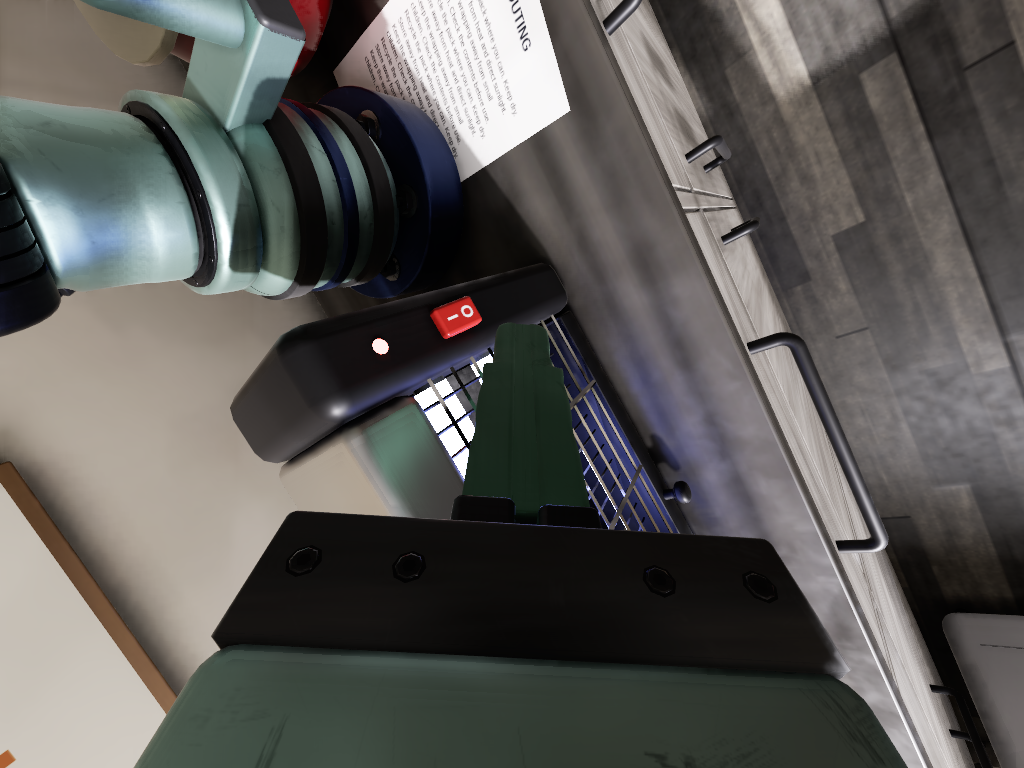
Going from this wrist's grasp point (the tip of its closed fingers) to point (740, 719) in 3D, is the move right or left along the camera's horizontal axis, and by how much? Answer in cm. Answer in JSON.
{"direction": "right", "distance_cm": 2.1}

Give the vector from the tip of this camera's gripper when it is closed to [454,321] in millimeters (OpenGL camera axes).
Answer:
(-34, 13, -28)

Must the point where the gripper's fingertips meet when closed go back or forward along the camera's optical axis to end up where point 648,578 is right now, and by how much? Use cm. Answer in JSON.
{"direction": "back", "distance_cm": 11.1}

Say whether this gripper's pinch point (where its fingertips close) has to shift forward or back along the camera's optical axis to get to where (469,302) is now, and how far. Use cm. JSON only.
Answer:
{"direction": "forward", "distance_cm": 3.7}

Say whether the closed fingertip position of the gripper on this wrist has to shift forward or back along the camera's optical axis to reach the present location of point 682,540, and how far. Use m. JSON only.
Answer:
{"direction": "back", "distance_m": 0.105}

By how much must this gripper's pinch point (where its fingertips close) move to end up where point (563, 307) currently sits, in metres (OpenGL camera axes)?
(0.039, 0.045, -0.150)

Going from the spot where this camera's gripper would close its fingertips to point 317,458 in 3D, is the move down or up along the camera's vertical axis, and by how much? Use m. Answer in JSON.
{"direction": "down", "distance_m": 0.052}

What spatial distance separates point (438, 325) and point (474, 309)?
0.02 meters

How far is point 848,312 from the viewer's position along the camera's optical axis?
3.133 ft

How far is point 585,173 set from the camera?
0.926 feet

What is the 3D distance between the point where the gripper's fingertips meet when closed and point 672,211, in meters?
0.17

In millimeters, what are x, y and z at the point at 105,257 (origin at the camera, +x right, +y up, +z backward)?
(-208, 65, -194)

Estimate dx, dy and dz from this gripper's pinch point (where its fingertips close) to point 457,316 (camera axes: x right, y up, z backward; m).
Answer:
(-0.032, 0.016, -0.030)

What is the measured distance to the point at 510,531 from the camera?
2.42 inches

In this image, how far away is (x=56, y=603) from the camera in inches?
11.07

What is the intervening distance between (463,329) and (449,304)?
0.01 metres

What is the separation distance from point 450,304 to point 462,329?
1.4cm

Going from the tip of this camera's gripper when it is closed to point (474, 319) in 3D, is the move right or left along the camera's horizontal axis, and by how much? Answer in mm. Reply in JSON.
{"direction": "left", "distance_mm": 24}

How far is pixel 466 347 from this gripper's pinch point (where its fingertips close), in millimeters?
50

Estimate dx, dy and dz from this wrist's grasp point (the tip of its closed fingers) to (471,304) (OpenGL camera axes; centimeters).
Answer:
(-2.6, 2.4, -3.8)
